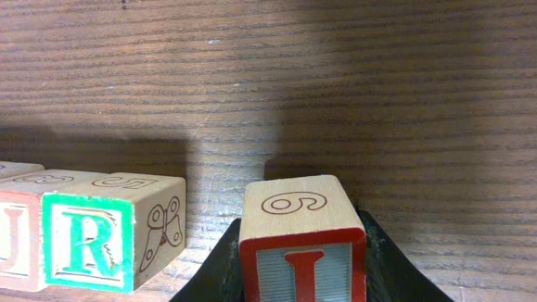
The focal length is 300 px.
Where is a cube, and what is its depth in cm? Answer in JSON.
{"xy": [301, 233], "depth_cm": 7.3}
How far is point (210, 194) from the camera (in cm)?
11.1
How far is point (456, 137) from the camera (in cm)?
9.8
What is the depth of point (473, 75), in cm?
9.6
